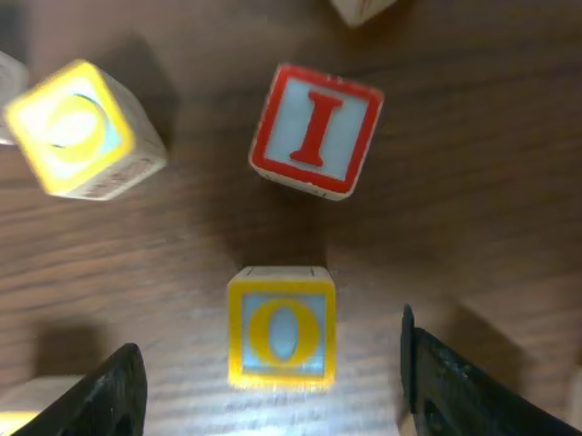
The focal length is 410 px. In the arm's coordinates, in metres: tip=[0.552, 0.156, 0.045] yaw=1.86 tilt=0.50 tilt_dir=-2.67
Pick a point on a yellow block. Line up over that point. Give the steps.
Yellow block: at (282, 306)
Where the gripper would land: (268, 357)
Offset right in the image: about 0.004 m
Offset up in the image: about 0.013 m
Image right, in the arm's axes = (cos(yaw), sin(yaw)) = (cos(1.86), sin(1.86)) = (-0.285, 0.958)
Image up, in the arm's axes = (-sin(yaw), cos(yaw)) = (-0.958, -0.285)
Move = offset right * image right + offset up * image up = 0.004 * (-0.285, 0.958) + 0.013 * (-0.958, -0.285) = (-0.014, 0.000) m
Goal = tip + move = (0.552, 0.156) + (-0.014, 0.000) = (0.538, 0.156) m
Distance to move = sqrt((-0.014)^2 + 0.000^2) = 0.014 m
Already lined up (within 0.02 m)? 0.014 < 0.02, so yes
